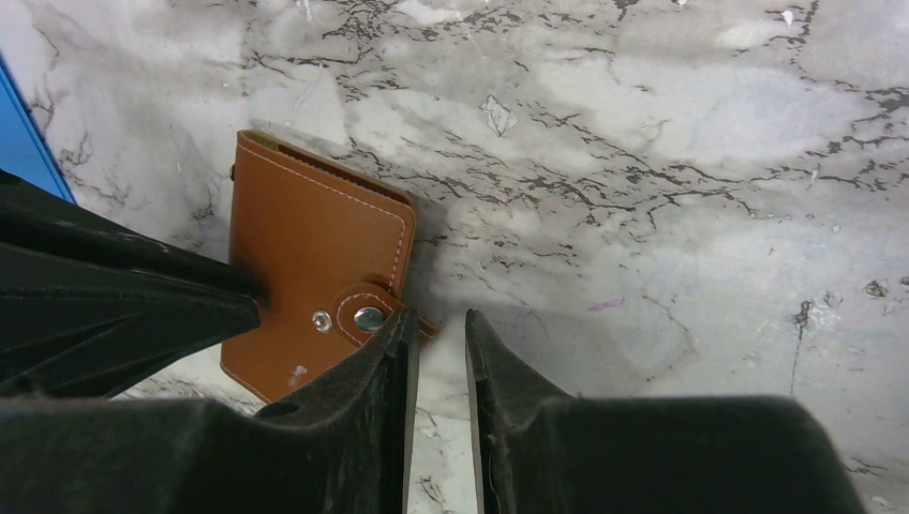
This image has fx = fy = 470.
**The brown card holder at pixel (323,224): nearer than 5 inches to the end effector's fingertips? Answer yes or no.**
yes

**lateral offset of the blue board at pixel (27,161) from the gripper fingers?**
left by 21.2 centimetres

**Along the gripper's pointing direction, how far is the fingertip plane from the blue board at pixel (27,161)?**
10.7 centimetres

